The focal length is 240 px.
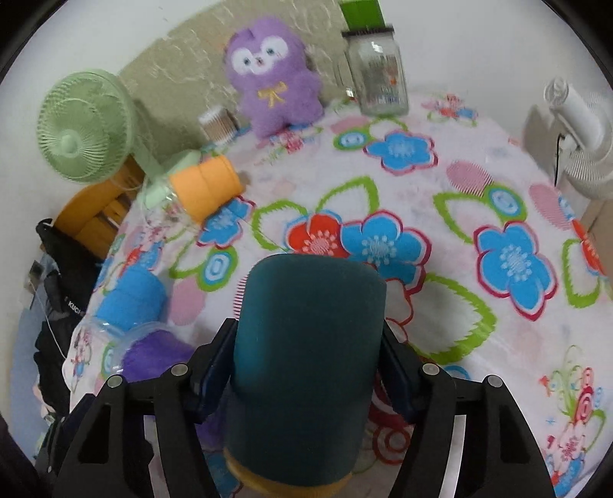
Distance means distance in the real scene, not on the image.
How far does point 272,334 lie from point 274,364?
0.011 metres

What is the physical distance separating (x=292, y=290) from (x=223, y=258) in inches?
6.15

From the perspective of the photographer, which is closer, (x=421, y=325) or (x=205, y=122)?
(x=421, y=325)

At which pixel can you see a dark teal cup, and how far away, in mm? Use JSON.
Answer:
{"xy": [307, 364], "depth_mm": 78}

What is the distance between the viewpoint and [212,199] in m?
0.241

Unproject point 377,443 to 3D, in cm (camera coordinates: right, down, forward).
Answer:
(4.2, 10.4, 10.2)

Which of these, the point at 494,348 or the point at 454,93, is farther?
the point at 454,93

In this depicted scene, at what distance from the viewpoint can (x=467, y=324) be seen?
120 millimetres

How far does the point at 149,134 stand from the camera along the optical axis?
39.7 centimetres

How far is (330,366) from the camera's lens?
7.9 centimetres

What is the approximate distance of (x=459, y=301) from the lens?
0.130 m

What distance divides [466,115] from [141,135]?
639mm

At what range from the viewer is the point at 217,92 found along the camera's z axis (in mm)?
353

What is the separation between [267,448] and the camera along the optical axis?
0.068m

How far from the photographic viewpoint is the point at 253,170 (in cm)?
29.9

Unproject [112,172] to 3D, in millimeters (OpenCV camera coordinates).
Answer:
(-334, -156, 287)

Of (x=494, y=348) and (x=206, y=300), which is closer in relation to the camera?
(x=494, y=348)

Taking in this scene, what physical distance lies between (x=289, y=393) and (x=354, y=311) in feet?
0.128
